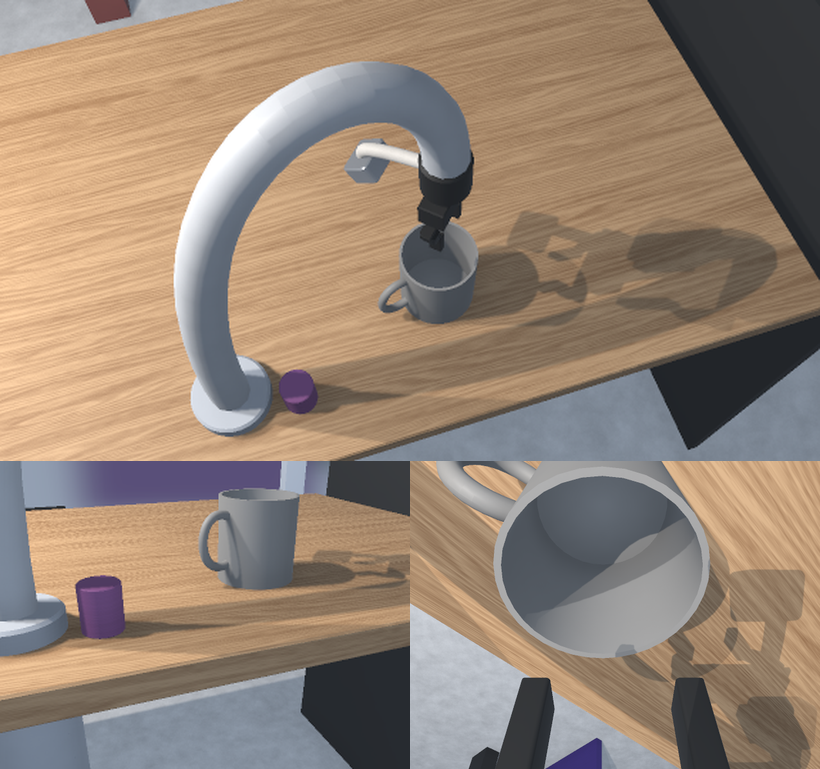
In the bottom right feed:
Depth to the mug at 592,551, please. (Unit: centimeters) Roughly 23.3 cm.
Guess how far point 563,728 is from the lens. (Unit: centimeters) Maybe 156.8 cm.
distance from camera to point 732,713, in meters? 0.350 m from the camera.
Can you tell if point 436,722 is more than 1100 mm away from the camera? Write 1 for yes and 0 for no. 1
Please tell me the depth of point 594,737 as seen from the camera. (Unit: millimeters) Close to 1617 mm.
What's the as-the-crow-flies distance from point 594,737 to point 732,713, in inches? I get 54.2 in.
